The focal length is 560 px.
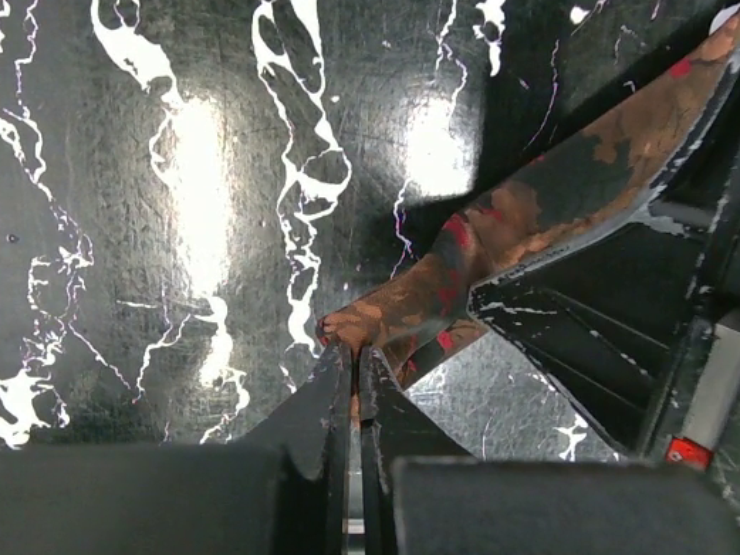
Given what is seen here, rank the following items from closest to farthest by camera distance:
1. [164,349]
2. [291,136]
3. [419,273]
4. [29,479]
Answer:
1. [29,479]
2. [419,273]
3. [291,136]
4. [164,349]

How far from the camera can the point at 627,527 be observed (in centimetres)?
3.1

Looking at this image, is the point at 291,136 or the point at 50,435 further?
the point at 50,435

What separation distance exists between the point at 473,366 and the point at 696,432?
0.410ft

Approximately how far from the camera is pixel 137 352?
22.9 cm

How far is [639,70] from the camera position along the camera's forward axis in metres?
0.21

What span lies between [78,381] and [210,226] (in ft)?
0.29

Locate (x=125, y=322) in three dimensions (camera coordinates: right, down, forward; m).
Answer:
(-0.100, 0.019, 0.225)

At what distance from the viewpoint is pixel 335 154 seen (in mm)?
209

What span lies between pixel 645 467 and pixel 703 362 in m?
0.09

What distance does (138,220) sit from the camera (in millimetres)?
212

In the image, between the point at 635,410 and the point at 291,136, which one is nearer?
the point at 635,410

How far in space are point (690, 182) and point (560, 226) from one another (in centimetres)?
8.4

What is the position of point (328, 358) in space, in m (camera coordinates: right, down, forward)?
(-0.010, 0.019, 0.130)

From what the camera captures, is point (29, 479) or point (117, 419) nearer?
point (29, 479)

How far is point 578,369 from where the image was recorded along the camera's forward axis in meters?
0.16

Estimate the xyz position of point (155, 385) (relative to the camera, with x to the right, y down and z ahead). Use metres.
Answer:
(-0.091, 0.046, 0.234)

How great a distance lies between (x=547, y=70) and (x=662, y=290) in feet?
0.35

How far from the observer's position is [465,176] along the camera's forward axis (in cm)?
21.4

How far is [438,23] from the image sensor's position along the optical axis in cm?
19.7

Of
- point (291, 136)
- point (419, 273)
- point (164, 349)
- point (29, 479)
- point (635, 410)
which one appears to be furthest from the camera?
point (164, 349)

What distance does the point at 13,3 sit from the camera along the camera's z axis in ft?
0.61

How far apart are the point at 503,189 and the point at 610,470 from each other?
18.1cm
